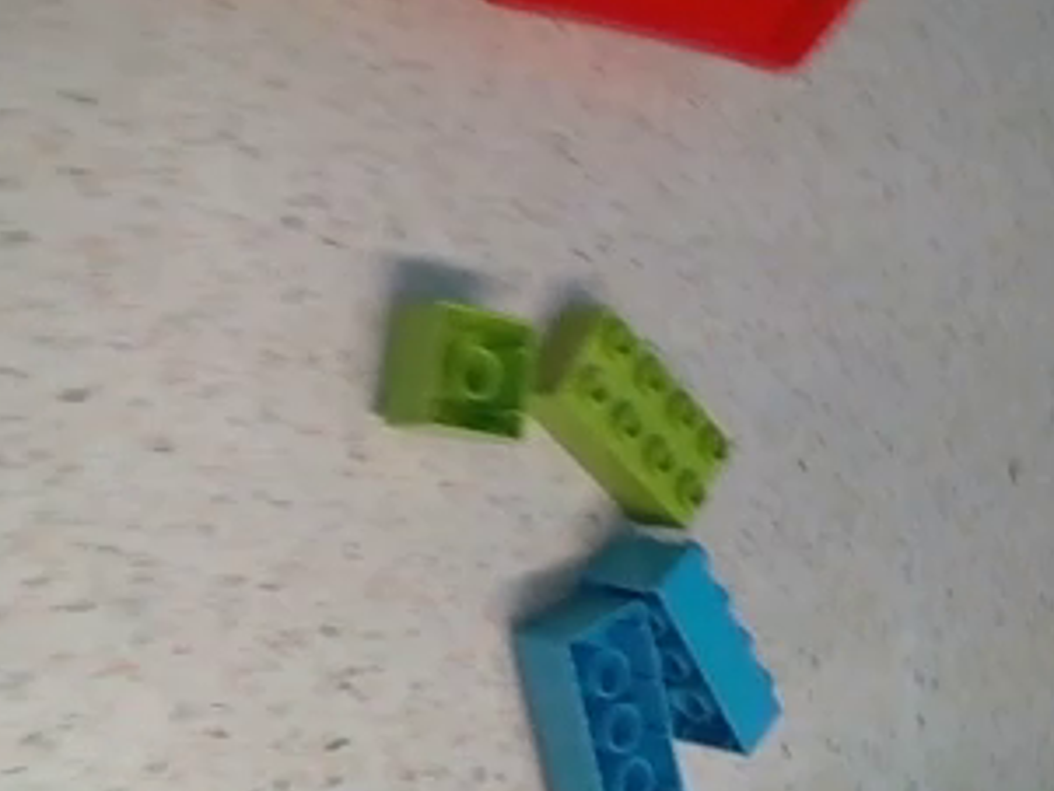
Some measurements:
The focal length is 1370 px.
- The green brick at <611, 404> and the blue brick at <597, 694>: distance (inches)? Return JSON.
- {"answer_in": 3.1}
- The green brick at <611, 404> less wide than 3 in? Return JSON.
- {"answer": true}
- What's the physical length of the green brick at <611, 404> (inches)? Return JSON.
- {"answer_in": 2.6}
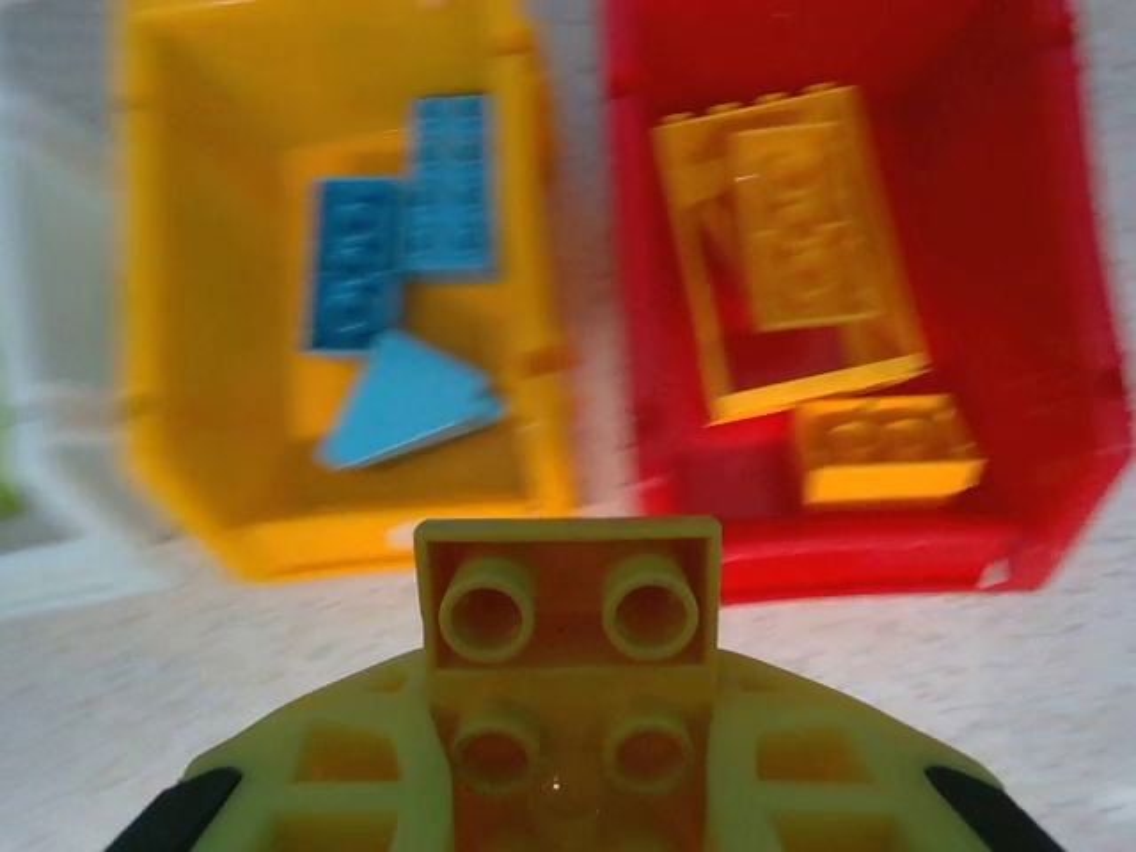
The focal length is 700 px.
- The yellow bin at <254, 98> and the small blue brick at <357, 288>: distance (inches)? Return JSON.
- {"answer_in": 2.8}
- The small blue brick at <357, 288> less wide than 0.52 in? Return JSON.
- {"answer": false}
- What's the physical length of the small blue brick at <357, 288> (inches)? Return JSON.
- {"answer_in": 2.5}
